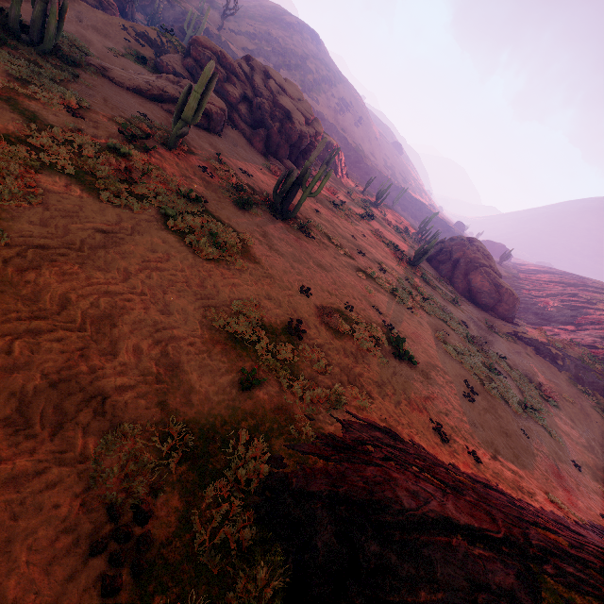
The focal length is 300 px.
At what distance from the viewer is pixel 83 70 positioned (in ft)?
42.0

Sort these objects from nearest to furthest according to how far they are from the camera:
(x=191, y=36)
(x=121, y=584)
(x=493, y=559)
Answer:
1. (x=121, y=584)
2. (x=493, y=559)
3. (x=191, y=36)

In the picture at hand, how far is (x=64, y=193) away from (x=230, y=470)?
22.3ft

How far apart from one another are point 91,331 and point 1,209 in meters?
3.04

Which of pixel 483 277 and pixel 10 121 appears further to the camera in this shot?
pixel 483 277

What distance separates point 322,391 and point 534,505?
655 centimetres

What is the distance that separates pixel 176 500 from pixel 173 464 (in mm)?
416

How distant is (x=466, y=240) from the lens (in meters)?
33.6

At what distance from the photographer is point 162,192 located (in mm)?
9125

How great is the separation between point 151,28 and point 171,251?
2474 centimetres

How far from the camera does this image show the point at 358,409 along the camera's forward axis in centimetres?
695

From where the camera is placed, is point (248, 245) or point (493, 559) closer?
point (493, 559)

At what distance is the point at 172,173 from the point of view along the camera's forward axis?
10852mm

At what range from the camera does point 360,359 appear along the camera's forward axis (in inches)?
359

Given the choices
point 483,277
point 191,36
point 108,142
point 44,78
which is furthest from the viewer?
point 191,36

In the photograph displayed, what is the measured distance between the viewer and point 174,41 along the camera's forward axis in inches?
881

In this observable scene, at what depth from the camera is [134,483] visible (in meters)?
3.57

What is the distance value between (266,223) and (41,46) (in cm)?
1031

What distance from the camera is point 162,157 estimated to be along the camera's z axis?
11234mm

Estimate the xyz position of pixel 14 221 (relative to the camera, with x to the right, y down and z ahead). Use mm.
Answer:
(-5107, -1434, 5367)

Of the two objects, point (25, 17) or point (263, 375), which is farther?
point (25, 17)

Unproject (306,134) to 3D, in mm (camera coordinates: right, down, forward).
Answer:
(334, -13174, 23750)

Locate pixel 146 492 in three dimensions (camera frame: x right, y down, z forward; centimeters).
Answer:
(-187, 230, 365)
